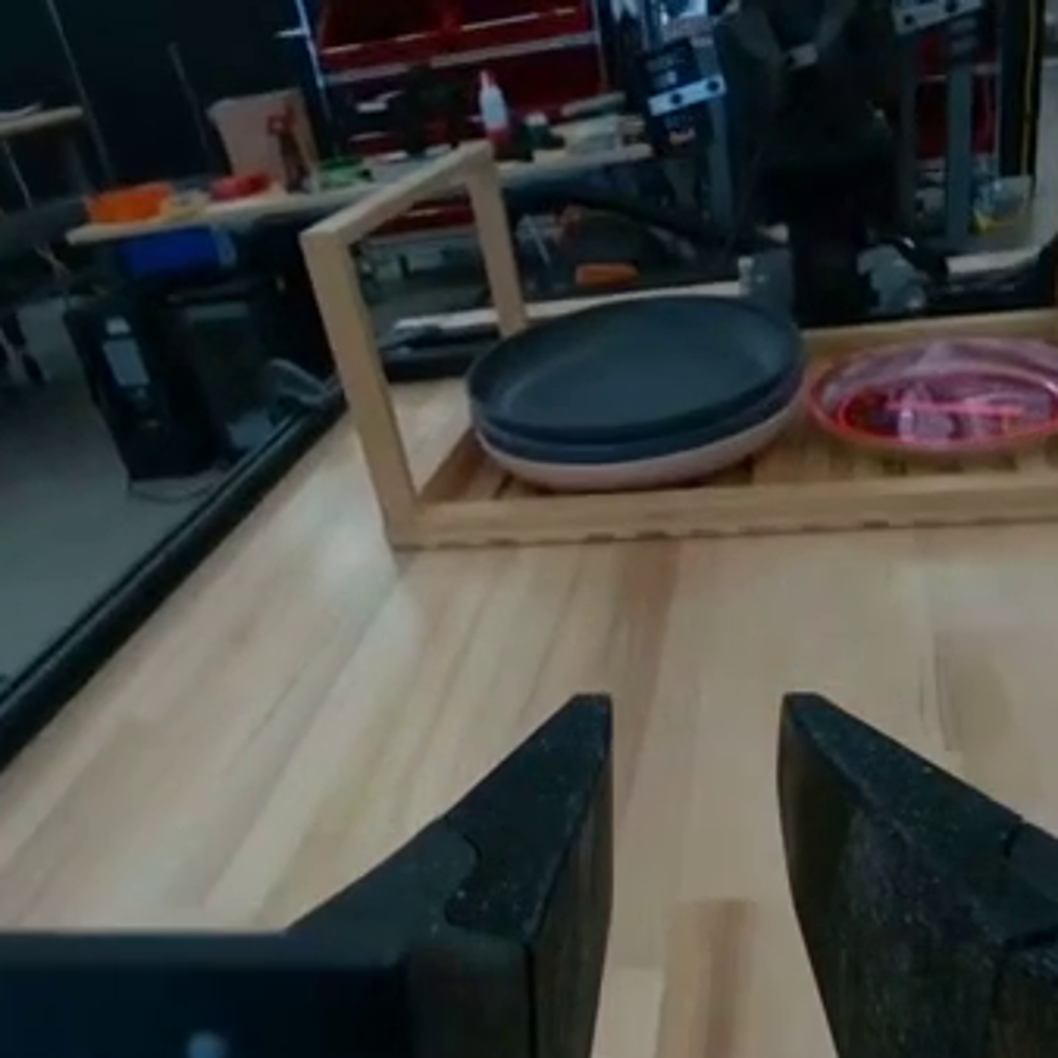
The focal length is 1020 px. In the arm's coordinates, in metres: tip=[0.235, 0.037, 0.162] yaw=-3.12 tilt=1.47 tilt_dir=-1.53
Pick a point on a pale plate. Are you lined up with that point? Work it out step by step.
Pale plate: pixel (646, 471)
Going straight down, the gripper lands: below the image
Gap right in the image ≈ -0.017 m
Gap up in the image ≈ 0.405 m
Image right, in the arm's axes = (cos(yaw), sin(yaw)) = (cos(-3.12), sin(-3.12)) = (-1.000, -0.022)
Image up, in the arm's axes = (-sin(yaw), cos(yaw)) = (0.022, -1.000)
Move = gap right × image right + gap up × image up = -0.017 × (-1.000, -0.022) + 0.405 × (0.022, -1.000) = (0.026, -0.405) m
Goal = tip + move = (0.235, 0.037) + (0.026, -0.405) = (0.261, -0.368) m
Length of the move = √(0.026² + (-0.405)²) = 0.406 m
Lined up (within 0.02 m)? 0.406 ≥ 0.02, so no
